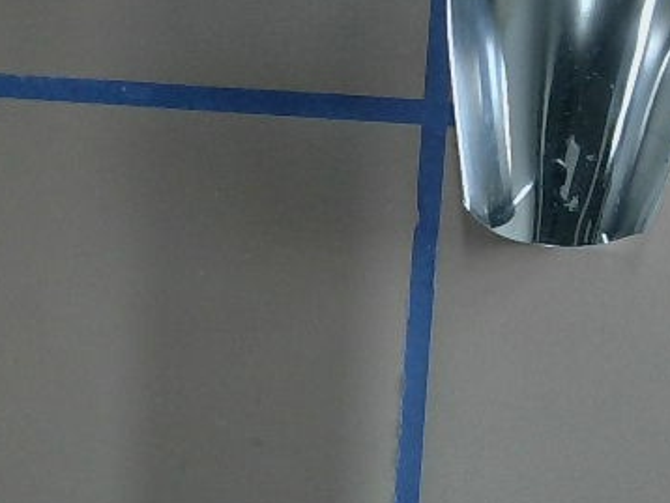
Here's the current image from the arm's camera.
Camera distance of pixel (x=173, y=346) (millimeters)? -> 367 mm
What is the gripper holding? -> Nothing that can be seen
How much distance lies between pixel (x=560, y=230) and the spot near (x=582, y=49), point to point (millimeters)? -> 69 mm
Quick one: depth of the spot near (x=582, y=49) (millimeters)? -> 307 mm
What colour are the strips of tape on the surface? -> The strips of tape are blue.
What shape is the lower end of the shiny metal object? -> Rounded, with a curved edge
